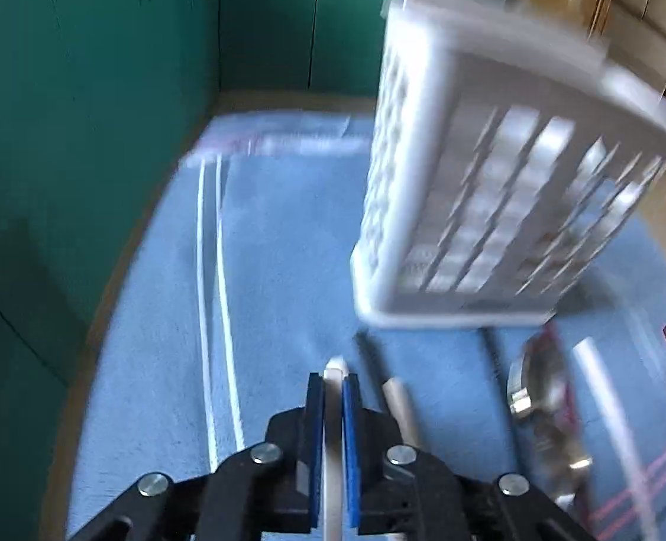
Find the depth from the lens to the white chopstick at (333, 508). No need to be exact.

The depth of the white chopstick at (333, 508) is 11 cm.

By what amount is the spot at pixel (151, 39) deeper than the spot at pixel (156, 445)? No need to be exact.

The spot at pixel (151, 39) is more remote from the camera than the spot at pixel (156, 445) by 61 cm.

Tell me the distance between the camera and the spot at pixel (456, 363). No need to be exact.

Seen from the camera, the spot at pixel (456, 363) lies at a depth of 19 cm.

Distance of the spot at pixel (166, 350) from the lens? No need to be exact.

The spot at pixel (166, 350) appears at a camera distance of 18 cm.

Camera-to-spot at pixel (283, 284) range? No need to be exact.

Along the camera's viewing axis, the spot at pixel (283, 284) is 22 cm out.

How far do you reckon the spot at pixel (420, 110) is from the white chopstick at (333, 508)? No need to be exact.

The 3D distance between the spot at pixel (420, 110) and the white chopstick at (333, 508) comes to 14 cm.

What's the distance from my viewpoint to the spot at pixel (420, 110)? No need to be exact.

From where the picture was taken, the spot at pixel (420, 110) is about 11 cm away.

